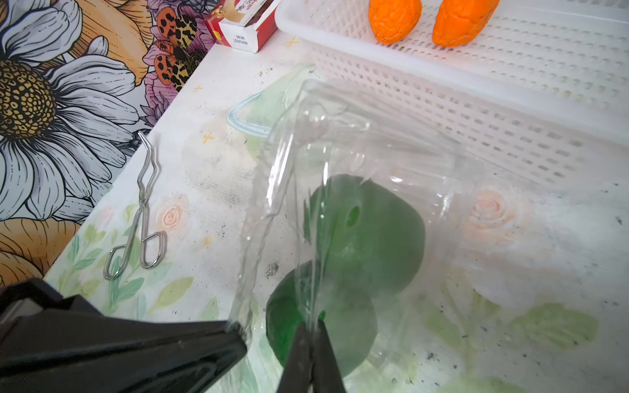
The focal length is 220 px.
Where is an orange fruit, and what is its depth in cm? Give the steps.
Position in the image: (394, 15)
Edges: (370, 22), (417, 22)
Span in the image = 417 - 370 = 47 px
True span ~ 5.8 cm
Depth = focal length * true span / span in the image = 220 * 5.8 / 47 = 27.1 cm
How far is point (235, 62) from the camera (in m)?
0.418
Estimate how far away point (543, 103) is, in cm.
12.3
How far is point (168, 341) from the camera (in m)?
0.091
